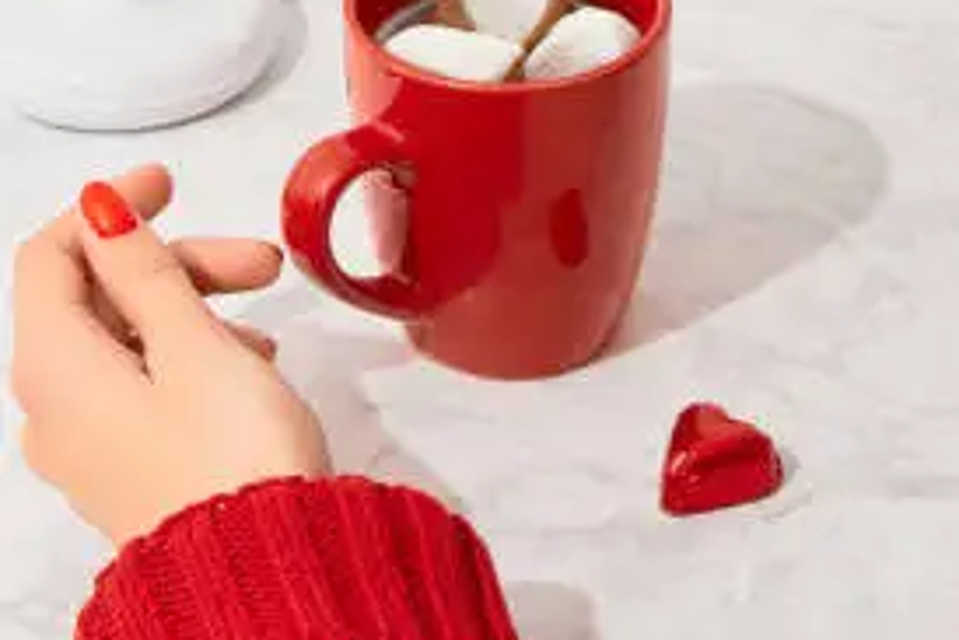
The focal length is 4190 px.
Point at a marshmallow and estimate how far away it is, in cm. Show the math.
Location: (456, 54)
Endpoints: (386, 40), (519, 64)
Apparent span = √((519 - 386)² + (64 - 40)²) = 135 px
Real span ≈ 3.5 cm
Depth = focal length × real span / apparent span = 4190 × 3.5 / 135 = 108.6 cm
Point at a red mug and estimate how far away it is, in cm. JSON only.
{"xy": [495, 166], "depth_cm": 105.5}
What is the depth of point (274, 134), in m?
1.195
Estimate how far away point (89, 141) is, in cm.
118.9
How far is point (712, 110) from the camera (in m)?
1.214
